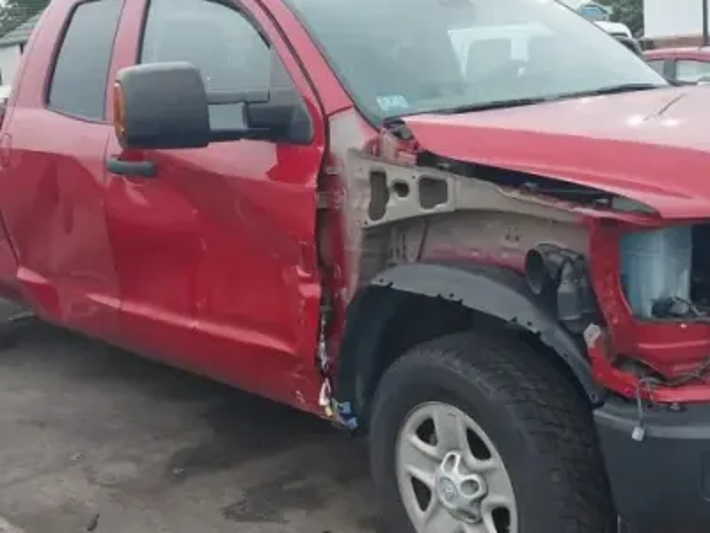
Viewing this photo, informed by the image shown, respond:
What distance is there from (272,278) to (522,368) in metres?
1.05

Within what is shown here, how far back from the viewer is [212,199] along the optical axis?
3835mm

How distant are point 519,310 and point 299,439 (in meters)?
2.12

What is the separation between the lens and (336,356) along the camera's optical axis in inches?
140

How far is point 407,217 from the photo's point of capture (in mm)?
3226

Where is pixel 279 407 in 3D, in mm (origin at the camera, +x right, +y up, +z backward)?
(-348, -654, -5195)

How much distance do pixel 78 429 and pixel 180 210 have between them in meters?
1.59

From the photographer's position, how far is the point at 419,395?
3.19m

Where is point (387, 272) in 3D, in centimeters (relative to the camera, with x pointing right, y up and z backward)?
(10, -2, -325)

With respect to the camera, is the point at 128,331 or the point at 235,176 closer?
the point at 235,176

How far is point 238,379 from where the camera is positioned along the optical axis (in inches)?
158

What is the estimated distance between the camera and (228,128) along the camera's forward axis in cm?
357

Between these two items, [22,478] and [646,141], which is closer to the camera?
[646,141]

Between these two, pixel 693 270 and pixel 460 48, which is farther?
pixel 460 48

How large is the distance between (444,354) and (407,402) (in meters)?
0.23

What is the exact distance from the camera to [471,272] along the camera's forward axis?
305cm

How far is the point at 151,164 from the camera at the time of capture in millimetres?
4067

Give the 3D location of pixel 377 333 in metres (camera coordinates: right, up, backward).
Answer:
(0.07, -0.20, -3.43)

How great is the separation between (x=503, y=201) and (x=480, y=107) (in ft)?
2.32

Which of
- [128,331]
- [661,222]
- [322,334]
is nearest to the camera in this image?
[661,222]

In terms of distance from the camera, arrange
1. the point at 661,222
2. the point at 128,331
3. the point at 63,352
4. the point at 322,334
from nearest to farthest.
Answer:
the point at 661,222
the point at 322,334
the point at 128,331
the point at 63,352

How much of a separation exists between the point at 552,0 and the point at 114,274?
217 cm

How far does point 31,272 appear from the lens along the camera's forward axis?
503cm
